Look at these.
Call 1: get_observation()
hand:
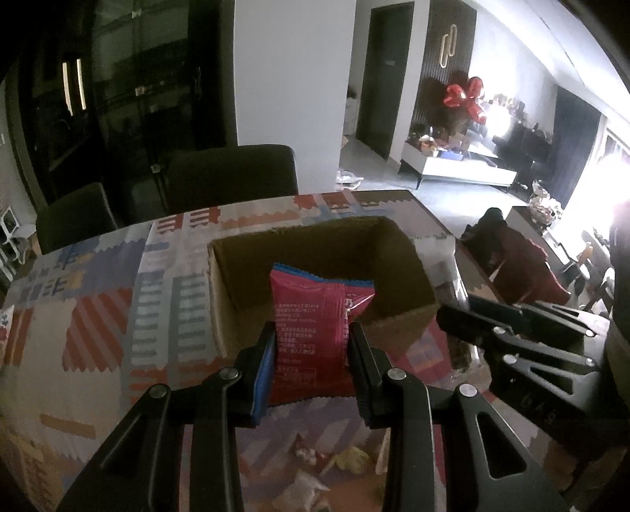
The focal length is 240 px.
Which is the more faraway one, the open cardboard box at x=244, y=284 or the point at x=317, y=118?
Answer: The farther one is the point at x=317, y=118.
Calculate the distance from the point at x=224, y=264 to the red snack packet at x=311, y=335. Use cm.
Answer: Around 21.0 centimeters, point to point.
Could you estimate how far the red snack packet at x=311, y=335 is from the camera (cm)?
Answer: Looks like 10.5 centimeters.
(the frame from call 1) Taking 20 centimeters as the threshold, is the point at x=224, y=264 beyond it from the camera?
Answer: yes
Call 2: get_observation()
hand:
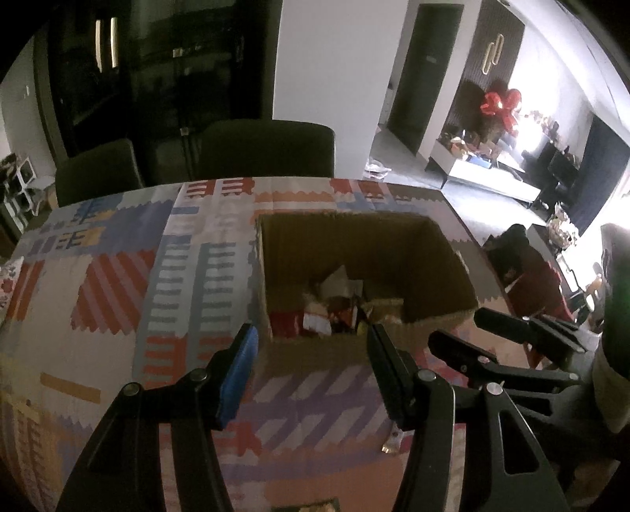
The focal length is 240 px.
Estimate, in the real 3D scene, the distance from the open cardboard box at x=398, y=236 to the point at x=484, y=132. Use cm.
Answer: My estimate is 265.0 centimeters.
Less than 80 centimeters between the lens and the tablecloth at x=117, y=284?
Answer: yes
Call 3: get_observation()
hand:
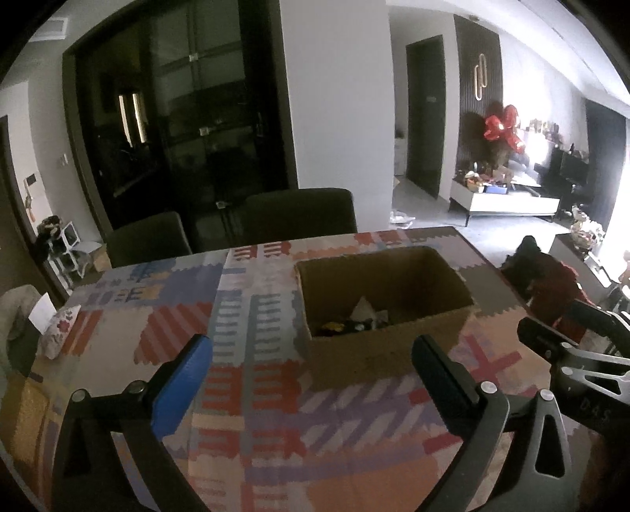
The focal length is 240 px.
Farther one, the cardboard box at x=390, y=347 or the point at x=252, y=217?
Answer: I think the point at x=252, y=217.
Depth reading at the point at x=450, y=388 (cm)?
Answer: 7.1 centimeters, roughly.
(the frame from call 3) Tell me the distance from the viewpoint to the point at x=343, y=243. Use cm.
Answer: About 67.5 centimeters.
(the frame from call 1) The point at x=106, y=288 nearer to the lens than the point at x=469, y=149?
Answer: yes
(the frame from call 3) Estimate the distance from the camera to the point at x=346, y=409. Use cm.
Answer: Its depth is about 32.1 centimeters.
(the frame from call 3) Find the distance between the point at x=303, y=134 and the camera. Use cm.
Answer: Around 118.5 centimeters.
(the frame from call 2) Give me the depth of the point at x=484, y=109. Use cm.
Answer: Somewhere near 158.1 centimeters.
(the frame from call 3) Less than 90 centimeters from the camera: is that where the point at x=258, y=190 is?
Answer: no
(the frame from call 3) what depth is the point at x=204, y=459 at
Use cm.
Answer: Close to 25.4 centimeters.
